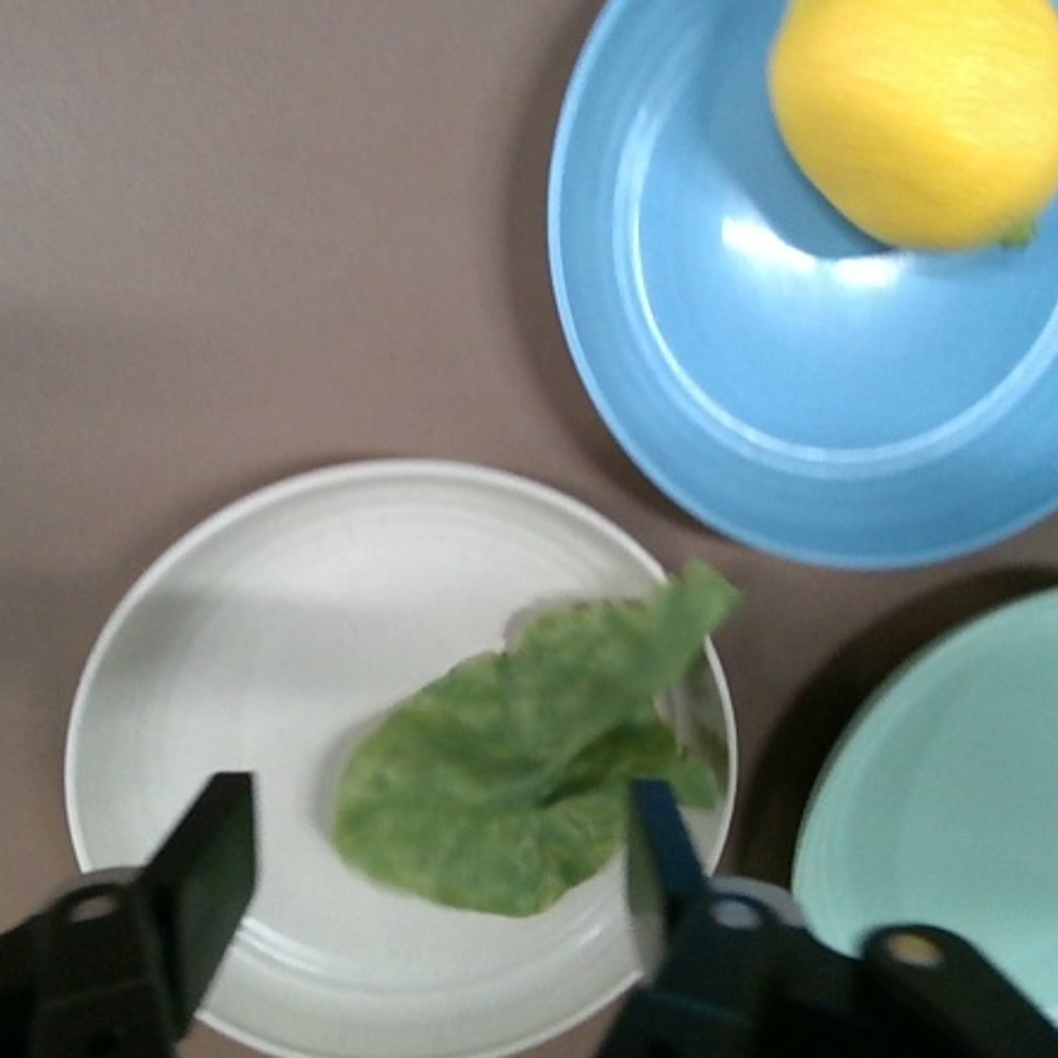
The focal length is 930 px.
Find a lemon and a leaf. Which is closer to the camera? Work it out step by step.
Lemon: pixel (923, 67), depth ≈ 20.4 cm
Leaf: pixel (482, 794), depth ≈ 28.7 cm
Depths: 20.4 < 28.7
Answer: lemon
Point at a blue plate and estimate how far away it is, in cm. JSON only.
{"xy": [849, 401], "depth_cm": 27.8}
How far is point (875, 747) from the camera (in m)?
0.292
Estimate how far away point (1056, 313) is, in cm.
27.8
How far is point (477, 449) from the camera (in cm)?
27.8
